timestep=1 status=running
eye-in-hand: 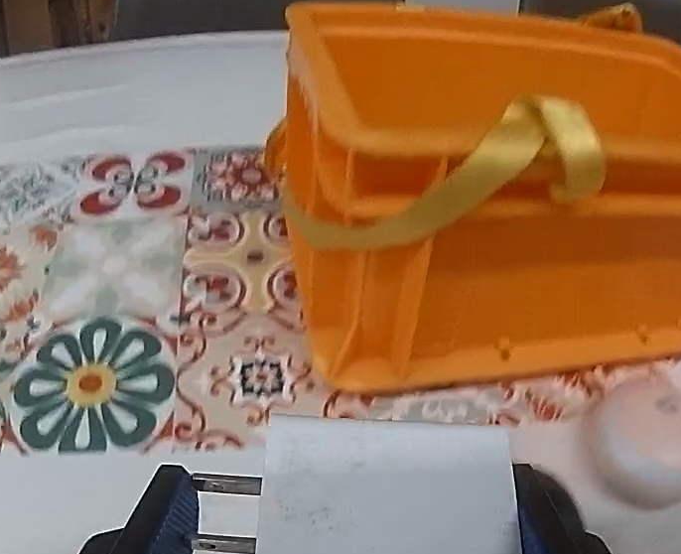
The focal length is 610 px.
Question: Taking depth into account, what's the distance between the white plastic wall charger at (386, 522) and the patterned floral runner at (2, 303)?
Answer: about 33.5cm

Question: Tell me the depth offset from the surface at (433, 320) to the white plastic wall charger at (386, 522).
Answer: about -20.0cm

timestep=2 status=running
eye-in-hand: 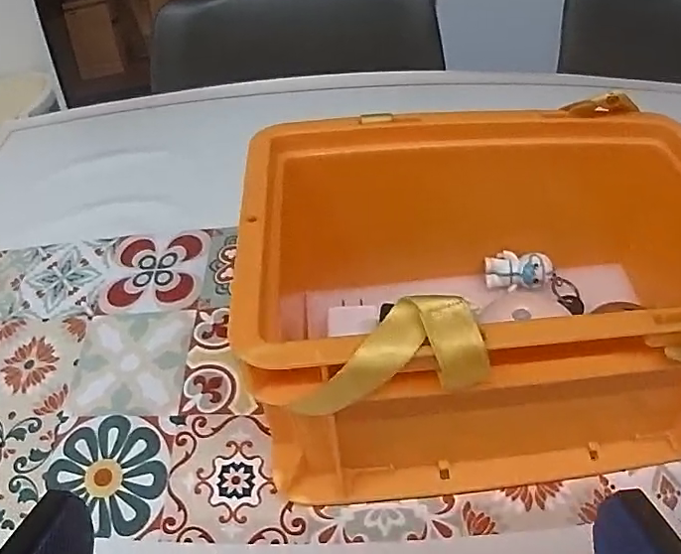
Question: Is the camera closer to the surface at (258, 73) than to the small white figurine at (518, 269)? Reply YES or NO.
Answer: NO

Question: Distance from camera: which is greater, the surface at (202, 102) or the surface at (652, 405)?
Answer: the surface at (202, 102)

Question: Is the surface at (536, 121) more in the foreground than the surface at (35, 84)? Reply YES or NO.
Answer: YES

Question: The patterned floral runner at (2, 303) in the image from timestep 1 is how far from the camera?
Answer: about 34.4cm

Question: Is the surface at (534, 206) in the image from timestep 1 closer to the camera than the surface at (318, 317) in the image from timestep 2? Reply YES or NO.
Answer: YES

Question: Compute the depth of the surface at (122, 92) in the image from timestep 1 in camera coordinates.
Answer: about 58.5cm

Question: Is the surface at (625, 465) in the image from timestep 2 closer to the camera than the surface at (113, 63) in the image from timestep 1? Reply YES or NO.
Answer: YES

